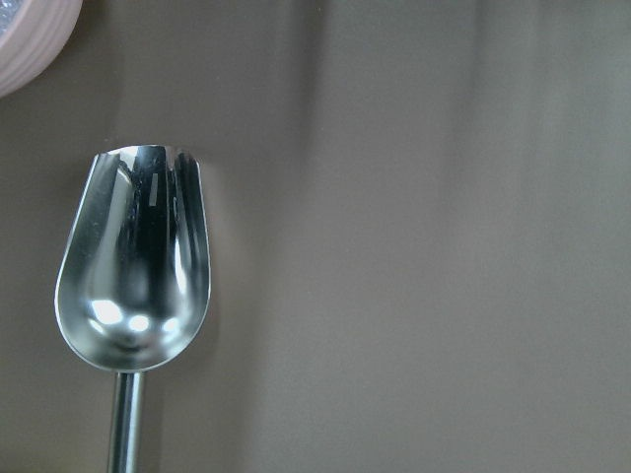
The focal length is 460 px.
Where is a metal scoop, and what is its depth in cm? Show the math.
Pixel: (132, 295)
Edge pixels: (56, 286), (199, 326)
Apparent span = sqrt((199 - 56)^2 + (326 - 286)^2) = 148 px
Physical span ≈ 9.2 cm
Depth = focal length * physical span / apparent span = 460 * 9.2 / 148 = 28.6 cm
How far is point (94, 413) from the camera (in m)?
0.322
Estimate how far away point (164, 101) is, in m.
0.308
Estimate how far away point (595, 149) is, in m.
0.301
